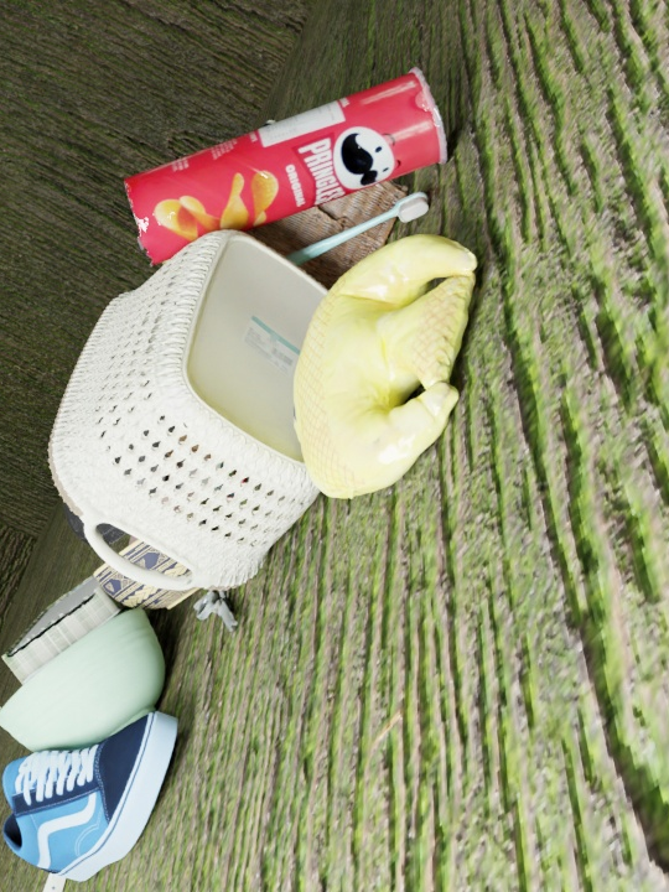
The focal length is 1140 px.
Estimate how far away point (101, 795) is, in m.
0.818
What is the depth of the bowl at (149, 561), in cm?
97.9
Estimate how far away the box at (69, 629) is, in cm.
108.2
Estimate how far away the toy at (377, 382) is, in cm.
66.6
